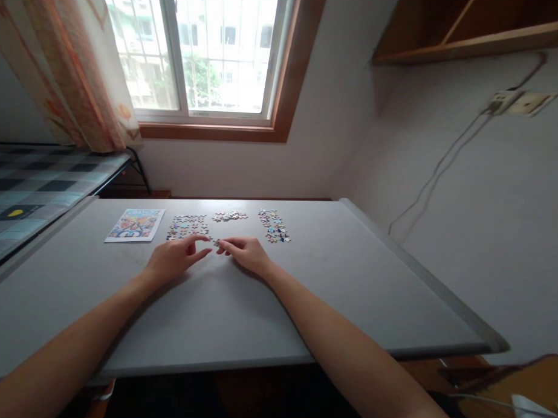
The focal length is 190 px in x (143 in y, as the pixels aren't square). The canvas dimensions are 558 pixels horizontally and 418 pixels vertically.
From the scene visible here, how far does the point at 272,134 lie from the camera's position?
3.850 ft

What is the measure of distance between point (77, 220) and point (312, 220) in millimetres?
626

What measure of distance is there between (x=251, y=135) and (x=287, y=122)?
0.729ft

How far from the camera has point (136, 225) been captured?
42.6 cm

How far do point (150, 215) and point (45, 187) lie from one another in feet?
2.075

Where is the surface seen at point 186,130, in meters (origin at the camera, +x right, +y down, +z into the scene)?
(-0.547, -0.619, 1.047)

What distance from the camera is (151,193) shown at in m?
1.247

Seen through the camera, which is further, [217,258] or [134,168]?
[134,168]

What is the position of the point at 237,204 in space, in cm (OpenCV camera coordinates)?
(-13.0, -2.0, 58.4)

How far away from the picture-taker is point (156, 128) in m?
0.980

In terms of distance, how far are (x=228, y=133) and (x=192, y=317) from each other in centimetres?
118.6

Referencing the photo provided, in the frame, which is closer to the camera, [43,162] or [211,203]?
[211,203]

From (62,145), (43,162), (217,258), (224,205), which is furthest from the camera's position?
(62,145)

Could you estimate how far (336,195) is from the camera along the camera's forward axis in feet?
4.773

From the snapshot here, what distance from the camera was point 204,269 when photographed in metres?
0.360

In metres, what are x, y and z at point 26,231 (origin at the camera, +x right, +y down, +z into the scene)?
(-0.725, 0.085, 0.416)

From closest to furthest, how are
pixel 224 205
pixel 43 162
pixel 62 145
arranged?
1. pixel 224 205
2. pixel 43 162
3. pixel 62 145

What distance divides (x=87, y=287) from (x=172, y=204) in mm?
316

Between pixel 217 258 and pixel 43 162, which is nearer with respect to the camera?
pixel 217 258

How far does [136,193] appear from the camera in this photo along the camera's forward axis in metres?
1.142

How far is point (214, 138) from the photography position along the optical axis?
3.690ft

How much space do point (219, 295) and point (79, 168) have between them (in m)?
1.064

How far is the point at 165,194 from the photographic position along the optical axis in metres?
1.286
